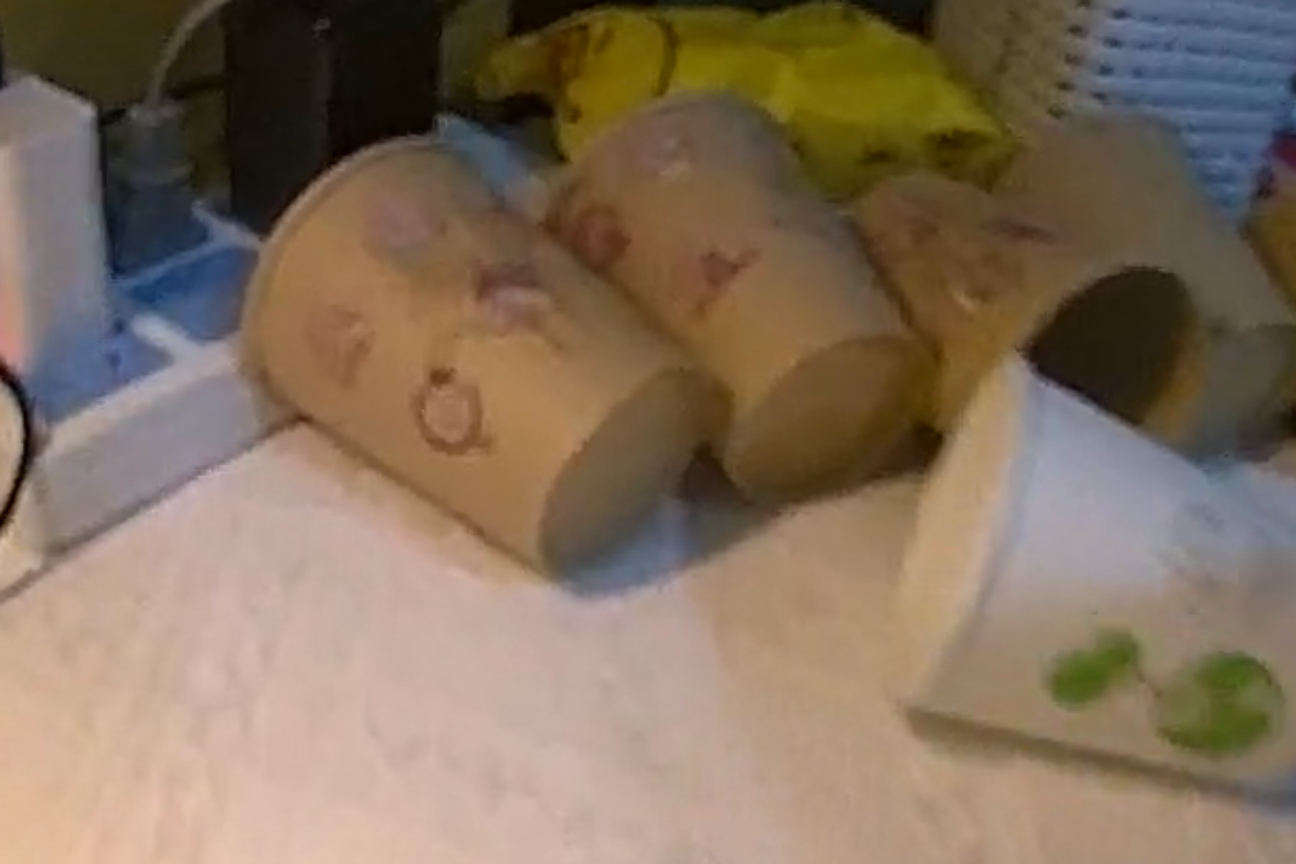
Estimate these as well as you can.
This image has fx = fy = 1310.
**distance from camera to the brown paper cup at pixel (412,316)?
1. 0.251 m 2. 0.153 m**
1

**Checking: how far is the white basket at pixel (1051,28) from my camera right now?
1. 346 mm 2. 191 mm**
1

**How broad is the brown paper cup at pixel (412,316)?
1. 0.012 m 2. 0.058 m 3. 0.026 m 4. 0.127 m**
2

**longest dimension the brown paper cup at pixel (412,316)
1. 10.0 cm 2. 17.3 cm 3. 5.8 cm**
1

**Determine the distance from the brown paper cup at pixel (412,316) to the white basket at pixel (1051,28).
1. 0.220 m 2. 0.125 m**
1

